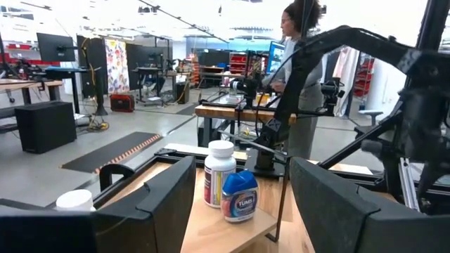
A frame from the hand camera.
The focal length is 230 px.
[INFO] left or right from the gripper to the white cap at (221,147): left
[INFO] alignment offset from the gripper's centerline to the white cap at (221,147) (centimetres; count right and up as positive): (-2.2, -13.1)
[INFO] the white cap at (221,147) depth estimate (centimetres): 44.3
